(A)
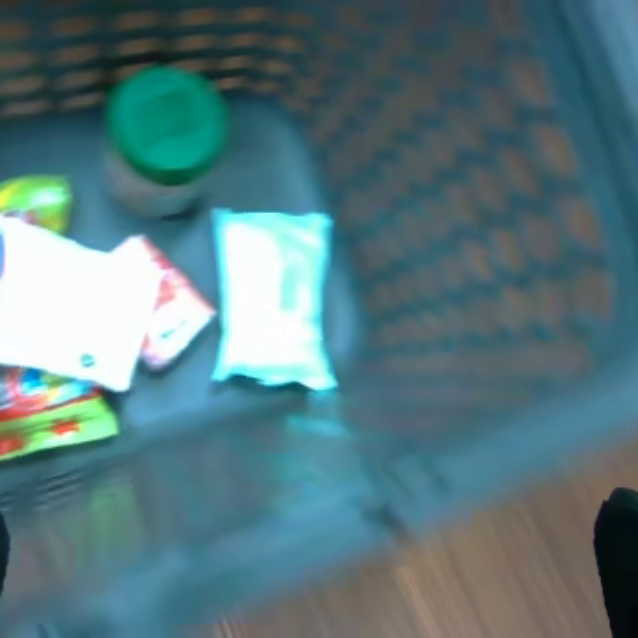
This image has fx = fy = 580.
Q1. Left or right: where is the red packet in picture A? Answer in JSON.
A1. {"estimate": "left"}

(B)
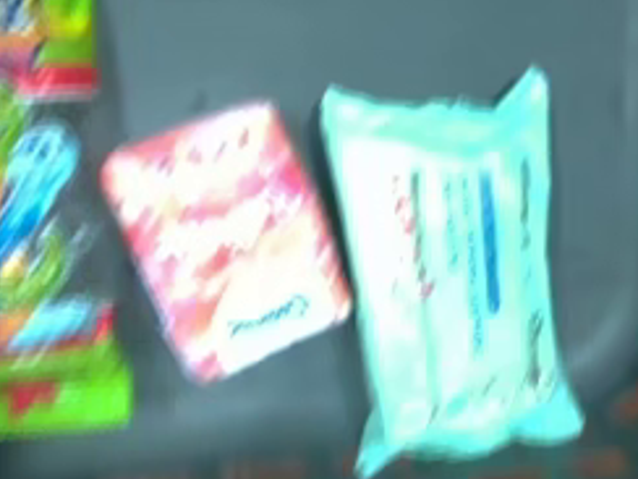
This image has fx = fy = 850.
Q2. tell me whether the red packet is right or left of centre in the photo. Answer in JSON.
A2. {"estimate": "left"}

